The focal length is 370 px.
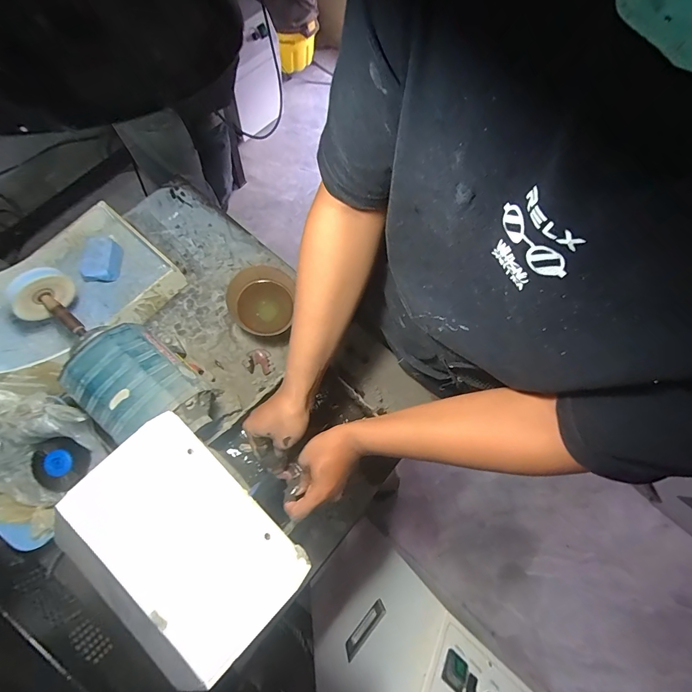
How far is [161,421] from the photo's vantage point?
32.7cm

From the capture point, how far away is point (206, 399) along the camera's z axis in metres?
0.515

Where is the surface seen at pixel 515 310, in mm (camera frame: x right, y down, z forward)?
(144, -30, 313)

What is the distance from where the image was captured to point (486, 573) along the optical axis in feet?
4.154

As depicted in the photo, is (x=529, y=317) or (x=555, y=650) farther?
(x=555, y=650)

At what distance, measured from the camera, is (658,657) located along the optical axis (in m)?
1.235

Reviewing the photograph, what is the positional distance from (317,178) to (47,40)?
1.668 meters

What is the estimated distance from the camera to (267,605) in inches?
11.63

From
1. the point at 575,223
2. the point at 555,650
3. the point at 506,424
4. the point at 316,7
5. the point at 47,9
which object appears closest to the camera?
the point at 47,9

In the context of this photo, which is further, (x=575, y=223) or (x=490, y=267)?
(x=490, y=267)

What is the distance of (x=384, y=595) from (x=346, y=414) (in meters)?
0.401

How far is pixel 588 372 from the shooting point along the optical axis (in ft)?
0.926

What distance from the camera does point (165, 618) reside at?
11.21 inches

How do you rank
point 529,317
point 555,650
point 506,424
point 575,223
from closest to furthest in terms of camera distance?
point 575,223, point 529,317, point 506,424, point 555,650

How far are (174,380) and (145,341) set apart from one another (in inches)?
2.80

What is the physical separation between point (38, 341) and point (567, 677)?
5.760 feet

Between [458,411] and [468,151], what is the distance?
264mm

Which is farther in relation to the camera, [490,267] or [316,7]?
[316,7]

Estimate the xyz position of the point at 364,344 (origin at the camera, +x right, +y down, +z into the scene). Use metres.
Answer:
(0.034, -0.002, 0.681)

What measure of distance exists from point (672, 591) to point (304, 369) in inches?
65.45

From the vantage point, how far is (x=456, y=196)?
0.283m

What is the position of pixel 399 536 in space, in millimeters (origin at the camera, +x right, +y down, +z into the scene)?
(190, 670, 1285)

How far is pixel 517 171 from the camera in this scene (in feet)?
0.780
